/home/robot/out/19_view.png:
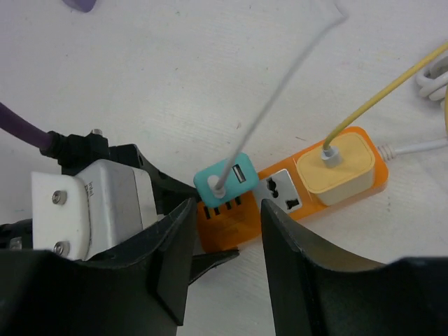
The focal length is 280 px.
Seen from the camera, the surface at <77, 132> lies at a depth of 13 in.
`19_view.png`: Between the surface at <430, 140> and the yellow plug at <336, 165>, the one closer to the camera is the yellow plug at <336, 165>.
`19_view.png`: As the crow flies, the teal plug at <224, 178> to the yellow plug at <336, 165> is 3 in.
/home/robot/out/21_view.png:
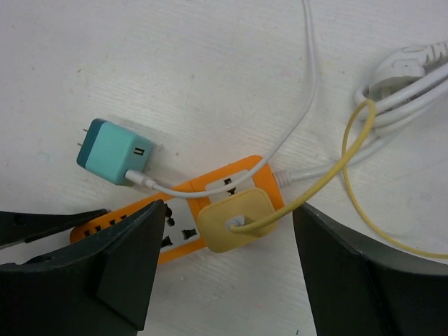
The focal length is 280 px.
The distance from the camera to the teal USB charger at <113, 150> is 8 in.
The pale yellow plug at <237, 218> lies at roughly 6 in from the camera.
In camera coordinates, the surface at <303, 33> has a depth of 9 in.
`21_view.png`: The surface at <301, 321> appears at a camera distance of 9 in.
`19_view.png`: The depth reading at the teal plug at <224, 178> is 7 in.
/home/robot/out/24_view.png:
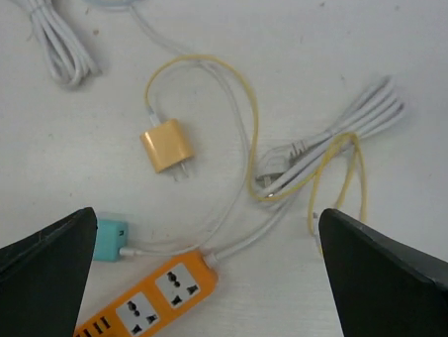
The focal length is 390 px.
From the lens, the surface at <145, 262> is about 16 in away.
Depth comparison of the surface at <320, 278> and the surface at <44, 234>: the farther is the surface at <320, 278>.
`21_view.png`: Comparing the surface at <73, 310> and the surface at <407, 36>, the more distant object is the surface at <407, 36>.
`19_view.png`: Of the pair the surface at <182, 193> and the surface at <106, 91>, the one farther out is the surface at <106, 91>.
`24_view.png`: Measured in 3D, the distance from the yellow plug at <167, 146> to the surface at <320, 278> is 8 in.
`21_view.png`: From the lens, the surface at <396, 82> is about 8 in away.
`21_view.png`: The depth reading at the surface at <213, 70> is 9 in.
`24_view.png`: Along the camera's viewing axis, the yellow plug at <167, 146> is 15 in out.
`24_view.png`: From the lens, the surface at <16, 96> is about 17 in away.
